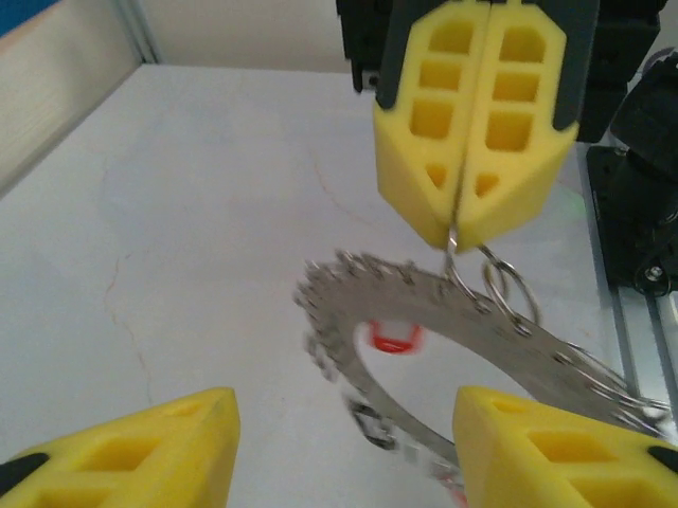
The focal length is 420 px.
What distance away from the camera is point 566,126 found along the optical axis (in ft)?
0.323

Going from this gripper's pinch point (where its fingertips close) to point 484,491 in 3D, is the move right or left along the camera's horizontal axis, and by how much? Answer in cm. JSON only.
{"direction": "right", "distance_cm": 2.5}

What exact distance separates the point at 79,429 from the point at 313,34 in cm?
63.4

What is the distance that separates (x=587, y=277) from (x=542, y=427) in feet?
1.224

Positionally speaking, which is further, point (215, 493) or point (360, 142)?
point (360, 142)

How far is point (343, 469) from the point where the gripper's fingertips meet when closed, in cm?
24.3

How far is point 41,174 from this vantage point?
0.554 metres

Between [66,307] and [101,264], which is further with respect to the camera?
[101,264]

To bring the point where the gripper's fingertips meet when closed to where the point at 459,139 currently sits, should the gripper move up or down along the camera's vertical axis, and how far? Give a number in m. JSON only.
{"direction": "up", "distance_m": 0.063}

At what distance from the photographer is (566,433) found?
0.070 metres

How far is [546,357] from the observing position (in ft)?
0.400

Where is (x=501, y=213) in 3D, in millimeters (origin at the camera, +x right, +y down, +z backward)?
(40, -10, -104)

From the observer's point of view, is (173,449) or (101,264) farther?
(101,264)

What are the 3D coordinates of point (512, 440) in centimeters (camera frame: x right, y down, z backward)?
(2.8, 3.0, -6.6)

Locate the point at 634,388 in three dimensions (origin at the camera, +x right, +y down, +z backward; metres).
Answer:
(0.231, 0.106, -0.323)

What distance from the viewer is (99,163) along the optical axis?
56.0 cm

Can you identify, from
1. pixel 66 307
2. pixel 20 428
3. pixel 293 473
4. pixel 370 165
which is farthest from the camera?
pixel 370 165

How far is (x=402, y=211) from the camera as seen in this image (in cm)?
11.7

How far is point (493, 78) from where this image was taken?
0.103 meters

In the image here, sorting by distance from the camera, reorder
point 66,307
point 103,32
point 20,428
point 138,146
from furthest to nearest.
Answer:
point 103,32 > point 138,146 > point 66,307 > point 20,428

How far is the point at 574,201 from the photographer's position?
44.8cm

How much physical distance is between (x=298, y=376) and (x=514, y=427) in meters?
0.296

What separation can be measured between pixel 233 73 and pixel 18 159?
337 mm

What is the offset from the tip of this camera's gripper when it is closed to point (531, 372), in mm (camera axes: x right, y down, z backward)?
(56, 1, -32)

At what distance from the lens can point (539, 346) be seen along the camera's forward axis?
122mm

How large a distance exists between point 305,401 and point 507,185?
11.10 inches

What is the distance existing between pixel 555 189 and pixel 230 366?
390 mm
